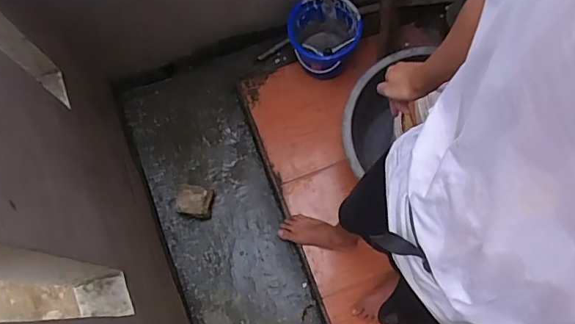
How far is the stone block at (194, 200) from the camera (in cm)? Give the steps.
Endpoints: (175, 201), (212, 200)
Real size ≈ 12.1 cm
Size in pixels = √((212 - 175)² + (201 - 200)²) = 37 px
Focal length ≈ 480 px
Distance from the camera = focal length × real size / size in pixels = 480 × 12.1 / 37 = 157.0 cm
